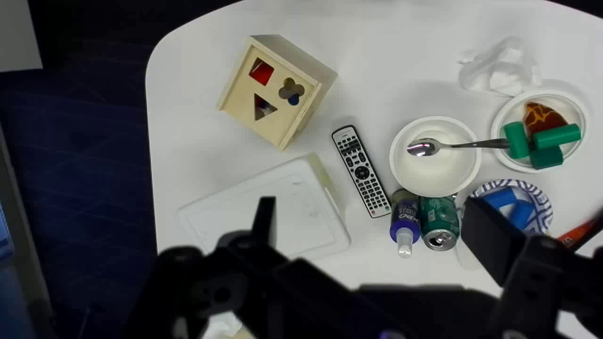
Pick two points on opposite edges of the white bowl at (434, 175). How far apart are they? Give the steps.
Physical span: about 15.1 cm
Edge pixels: (389, 156), (480, 156)
Apparent span = 480 - 389 = 91 px
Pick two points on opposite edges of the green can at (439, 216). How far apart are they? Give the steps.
Physical span: about 9.1 cm
Edge pixels: (438, 197), (441, 250)
Apparent span = sqrt((441 - 438)^2 + (250 - 197)^2) = 53 px
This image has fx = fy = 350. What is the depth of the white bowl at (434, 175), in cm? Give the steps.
Depth = focal length * physical span / apparent span = 350 * 15.1 / 91 = 58.1 cm
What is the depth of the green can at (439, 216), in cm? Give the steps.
Depth = focal length * physical span / apparent span = 350 * 9.1 / 53 = 60.1 cm
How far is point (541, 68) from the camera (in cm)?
58.3
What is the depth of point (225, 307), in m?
0.116
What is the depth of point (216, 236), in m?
0.679
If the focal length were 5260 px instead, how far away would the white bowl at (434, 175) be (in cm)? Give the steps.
Depth = focal length * physical span / apparent span = 5260 * 15.1 / 91 = 872.8 cm
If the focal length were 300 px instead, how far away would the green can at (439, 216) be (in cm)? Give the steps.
Depth = focal length * physical span / apparent span = 300 * 9.1 / 53 = 51.5 cm
